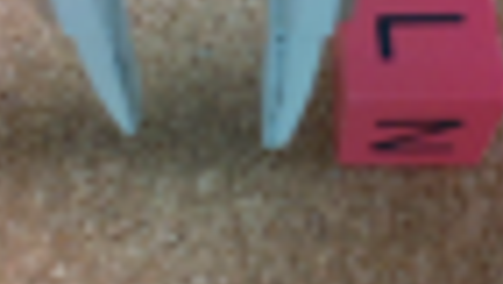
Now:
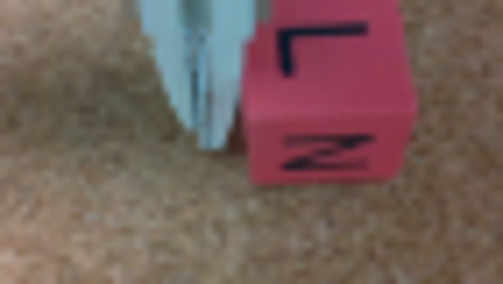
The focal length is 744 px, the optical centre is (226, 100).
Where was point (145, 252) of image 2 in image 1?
[387, 210]
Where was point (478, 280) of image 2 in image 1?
out of view
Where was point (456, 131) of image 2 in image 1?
out of view
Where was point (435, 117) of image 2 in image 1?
out of view
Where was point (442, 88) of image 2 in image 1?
out of view
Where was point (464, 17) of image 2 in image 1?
out of view
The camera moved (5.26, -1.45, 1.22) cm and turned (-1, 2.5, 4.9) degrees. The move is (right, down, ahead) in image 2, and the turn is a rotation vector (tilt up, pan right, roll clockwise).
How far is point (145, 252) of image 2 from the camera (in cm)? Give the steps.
Match in image 1: (387, 210)
Lens distortion: small
With the camera's turn undone = (387, 210) rotated by (1, -2.5, -4.9) degrees = (361, 183)
Shift in x = 361 − 145 = 216 px
Pixels from centre = 361 − 226 = 135 px
Depth = (focal length × move right − pixels from centre × move ahead) / shift = (744 × 5.26 − 135 × 1.22) / 216 = (3913.44 − 164.7) / 216 = 3748.74 / 216 = 17.4 cm
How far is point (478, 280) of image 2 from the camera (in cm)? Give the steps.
Match in image 1: out of view, so can't triangulate
Estimated depth ≈ 16.7 cm
